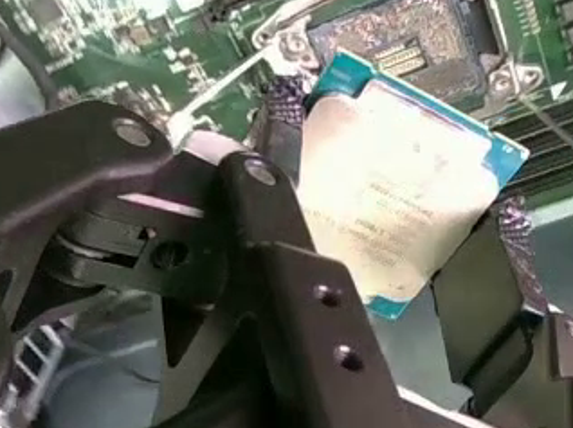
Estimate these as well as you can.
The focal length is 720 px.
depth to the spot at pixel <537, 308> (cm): 12.3
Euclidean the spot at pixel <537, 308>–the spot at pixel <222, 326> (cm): 5.9
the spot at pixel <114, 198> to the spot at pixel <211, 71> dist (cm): 20.7
